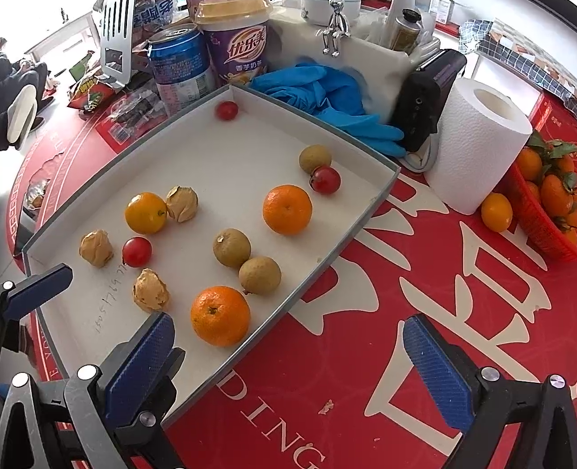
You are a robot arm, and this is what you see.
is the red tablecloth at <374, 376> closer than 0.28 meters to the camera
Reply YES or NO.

YES

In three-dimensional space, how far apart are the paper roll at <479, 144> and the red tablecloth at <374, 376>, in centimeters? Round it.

18

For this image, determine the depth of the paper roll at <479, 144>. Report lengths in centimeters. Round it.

17

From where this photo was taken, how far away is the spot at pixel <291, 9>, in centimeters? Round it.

25

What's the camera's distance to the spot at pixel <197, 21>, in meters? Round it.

0.21

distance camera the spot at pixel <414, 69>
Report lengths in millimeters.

203

